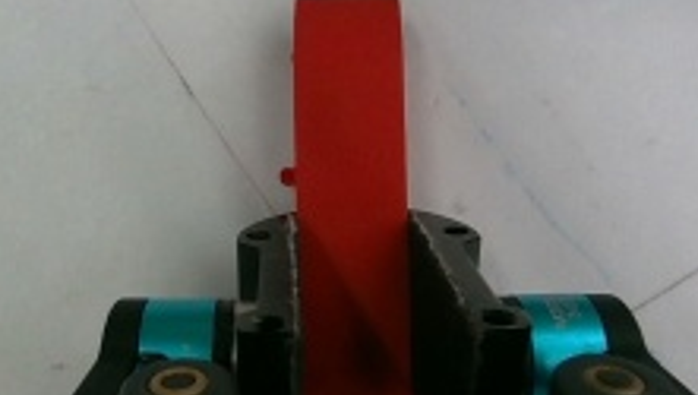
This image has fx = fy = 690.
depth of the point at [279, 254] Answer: Around 8.3 centimetres.
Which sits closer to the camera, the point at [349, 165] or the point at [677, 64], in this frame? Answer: Should be the point at [349, 165].
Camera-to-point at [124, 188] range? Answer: 11.2 centimetres or so.
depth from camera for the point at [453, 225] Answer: 9.1 centimetres or so.
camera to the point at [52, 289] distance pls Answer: Roughly 10.7 centimetres from the viewpoint.
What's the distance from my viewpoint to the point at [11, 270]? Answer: It's 10.8 centimetres away.
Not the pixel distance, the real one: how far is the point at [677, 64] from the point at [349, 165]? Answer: It comes to 6.5 centimetres.
